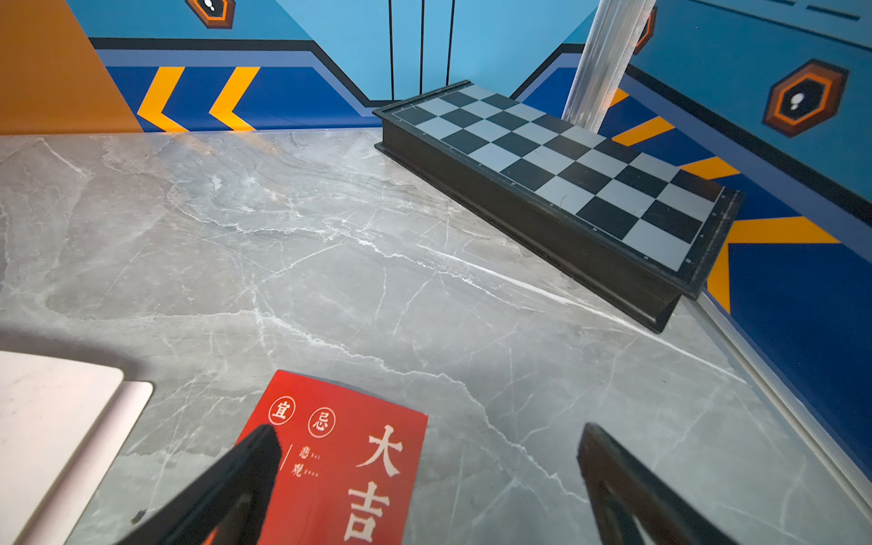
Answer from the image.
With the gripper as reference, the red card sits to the left.
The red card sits 160mm from the camera.
